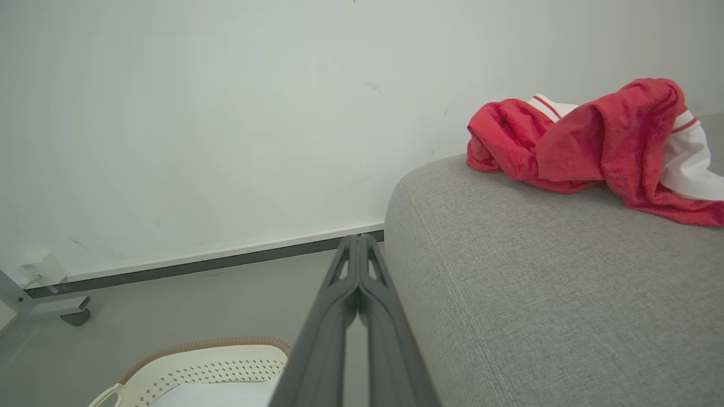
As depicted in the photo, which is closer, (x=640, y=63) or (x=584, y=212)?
(x=584, y=212)

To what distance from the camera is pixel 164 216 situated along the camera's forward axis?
0.745m

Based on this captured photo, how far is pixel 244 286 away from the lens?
77.9 centimetres

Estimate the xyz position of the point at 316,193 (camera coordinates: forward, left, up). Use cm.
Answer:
(74.2, 11.8, 8.9)

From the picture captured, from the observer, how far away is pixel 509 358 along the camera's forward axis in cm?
19.6

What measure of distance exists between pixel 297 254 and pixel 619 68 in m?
0.967

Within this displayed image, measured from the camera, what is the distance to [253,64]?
1.857 ft

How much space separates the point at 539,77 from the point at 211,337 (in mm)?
988

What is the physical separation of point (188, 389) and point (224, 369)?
0.076 metres

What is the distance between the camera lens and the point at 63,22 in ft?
1.619

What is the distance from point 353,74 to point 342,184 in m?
0.263

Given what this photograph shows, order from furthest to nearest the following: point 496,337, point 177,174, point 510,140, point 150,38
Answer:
point 177,174, point 150,38, point 510,140, point 496,337

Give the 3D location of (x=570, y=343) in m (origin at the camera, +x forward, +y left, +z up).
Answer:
(0.181, -0.144, -0.081)

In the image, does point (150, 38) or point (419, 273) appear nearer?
point (419, 273)

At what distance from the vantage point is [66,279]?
0.812 m

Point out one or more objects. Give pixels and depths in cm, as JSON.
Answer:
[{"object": "clothing", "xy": [594, 141], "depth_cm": 24.3}, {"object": "seat", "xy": [537, 294], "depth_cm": 21.6}]

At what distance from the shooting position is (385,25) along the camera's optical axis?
0.544 m

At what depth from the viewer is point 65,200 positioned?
69.6cm
